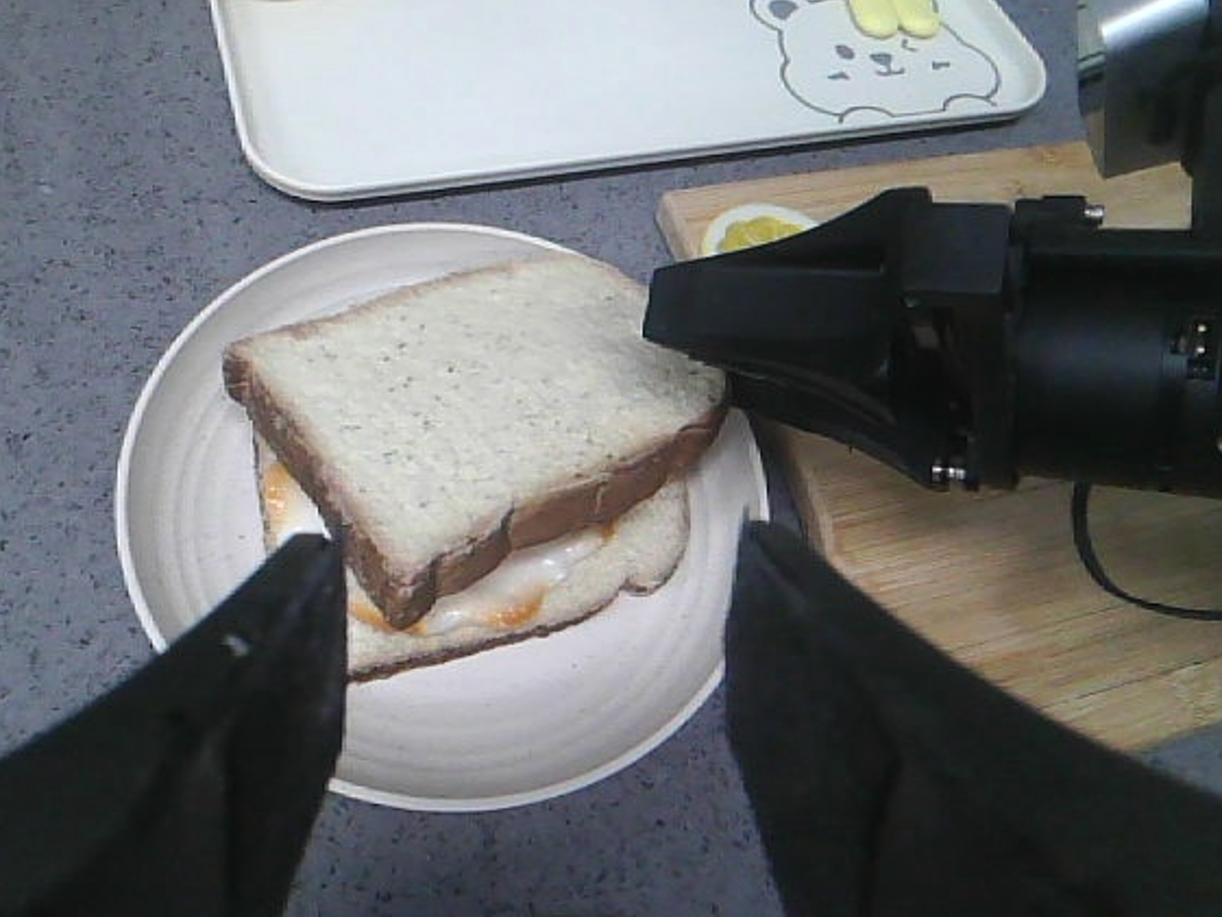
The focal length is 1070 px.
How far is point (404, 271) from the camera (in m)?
0.382
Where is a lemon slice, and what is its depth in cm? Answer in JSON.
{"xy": [759, 223], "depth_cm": 41.8}
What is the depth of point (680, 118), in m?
0.471
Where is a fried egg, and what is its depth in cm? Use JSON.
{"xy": [279, 504], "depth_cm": 31.5}
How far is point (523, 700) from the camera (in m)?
0.316
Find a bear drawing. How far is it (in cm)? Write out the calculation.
Pixel: (861, 66)
Edges: (778, 42), (990, 102)
Apparent size = √((990 - 778)² + (102 - 42)²) = 220 px
True size ≈ 10.3 cm
Depth = focal length × true size / apparent size = 1070 × 10.3 / 220 = 50.1 cm
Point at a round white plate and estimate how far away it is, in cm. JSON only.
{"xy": [486, 735], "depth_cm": 30.7}
